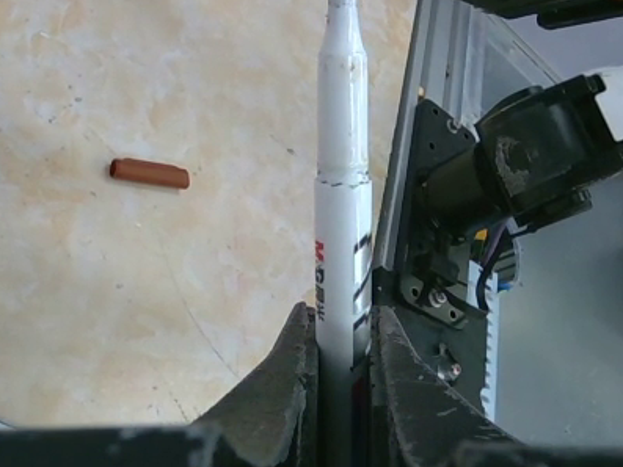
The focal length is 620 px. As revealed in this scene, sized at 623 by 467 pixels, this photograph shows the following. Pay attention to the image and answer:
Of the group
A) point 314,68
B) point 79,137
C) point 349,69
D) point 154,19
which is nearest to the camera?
point 349,69

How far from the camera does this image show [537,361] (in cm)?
51.5

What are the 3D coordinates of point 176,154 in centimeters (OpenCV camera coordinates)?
(-7.8, -4.6, 36.4)

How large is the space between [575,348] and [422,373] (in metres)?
0.52

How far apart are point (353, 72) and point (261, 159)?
0.31m

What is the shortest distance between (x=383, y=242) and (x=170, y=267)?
17.2 cm

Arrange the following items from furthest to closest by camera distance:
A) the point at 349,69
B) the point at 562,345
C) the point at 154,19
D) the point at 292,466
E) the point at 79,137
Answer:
the point at 562,345, the point at 154,19, the point at 79,137, the point at 349,69, the point at 292,466

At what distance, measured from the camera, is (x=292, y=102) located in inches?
17.36

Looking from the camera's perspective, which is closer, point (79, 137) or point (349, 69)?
point (349, 69)

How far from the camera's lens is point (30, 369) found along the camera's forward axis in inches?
10.88

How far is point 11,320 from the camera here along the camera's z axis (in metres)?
0.28

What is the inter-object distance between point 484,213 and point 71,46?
11.47 inches

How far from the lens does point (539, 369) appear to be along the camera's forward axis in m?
0.51

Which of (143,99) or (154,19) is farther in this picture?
(154,19)

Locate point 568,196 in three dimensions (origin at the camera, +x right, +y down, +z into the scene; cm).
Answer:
(16.5, -2.4, 38.3)

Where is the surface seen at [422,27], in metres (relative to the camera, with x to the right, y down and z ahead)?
(0.108, -0.199, 0.588)

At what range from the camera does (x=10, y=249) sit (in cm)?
28.9

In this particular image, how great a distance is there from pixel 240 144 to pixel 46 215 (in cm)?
13.4

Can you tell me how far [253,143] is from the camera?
405 mm

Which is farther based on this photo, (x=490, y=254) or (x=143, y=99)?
(x=490, y=254)

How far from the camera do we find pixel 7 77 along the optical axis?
1.039 feet

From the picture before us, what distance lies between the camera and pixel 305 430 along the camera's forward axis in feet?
0.29

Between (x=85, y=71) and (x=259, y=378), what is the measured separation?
0.29 meters
